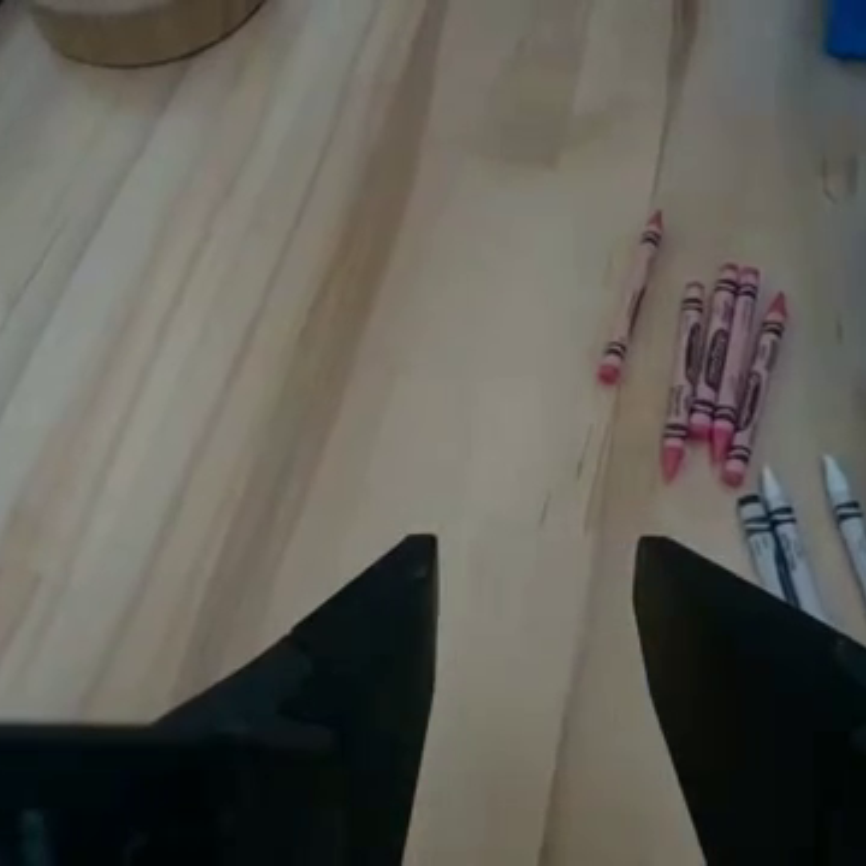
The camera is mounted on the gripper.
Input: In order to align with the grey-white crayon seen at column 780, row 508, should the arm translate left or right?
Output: Right.
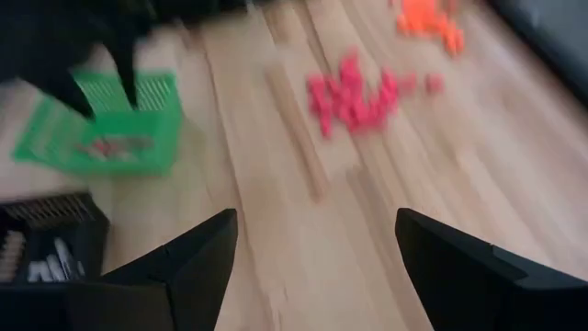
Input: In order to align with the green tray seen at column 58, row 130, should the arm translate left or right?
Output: Left.
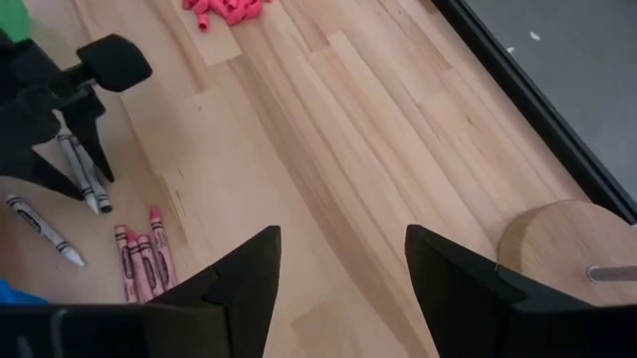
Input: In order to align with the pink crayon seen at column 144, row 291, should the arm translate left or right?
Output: Left.
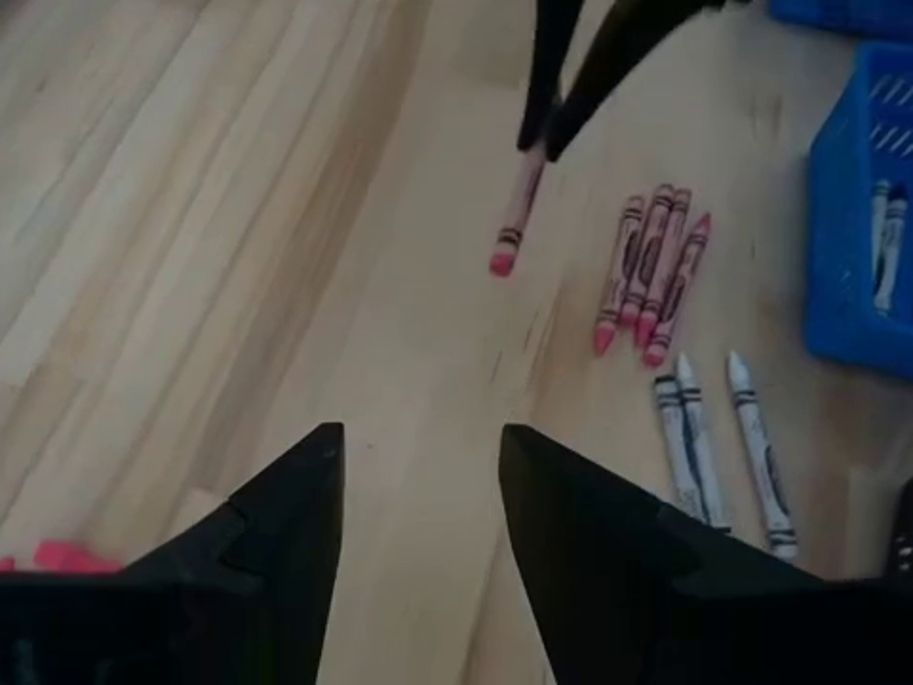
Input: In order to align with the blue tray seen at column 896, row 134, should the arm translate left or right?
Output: Right.
